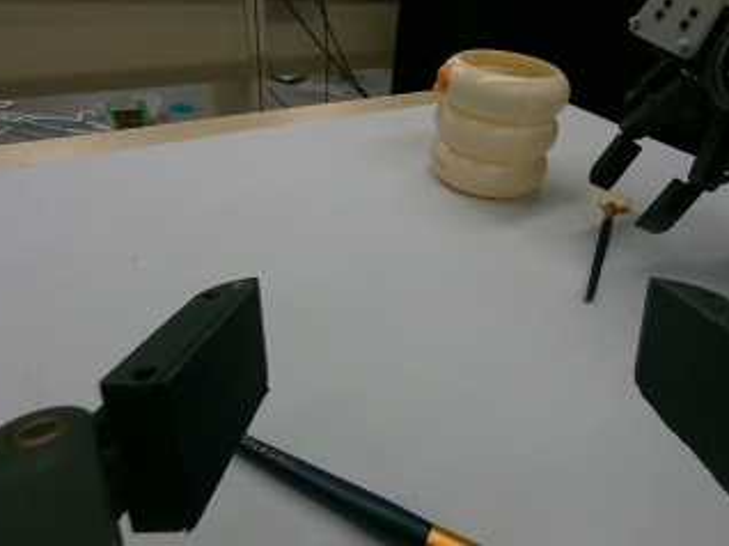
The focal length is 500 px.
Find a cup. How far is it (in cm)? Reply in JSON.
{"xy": [496, 122], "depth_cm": 37.0}
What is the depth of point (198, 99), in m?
2.198
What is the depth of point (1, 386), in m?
0.216
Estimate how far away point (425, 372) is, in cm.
25.4
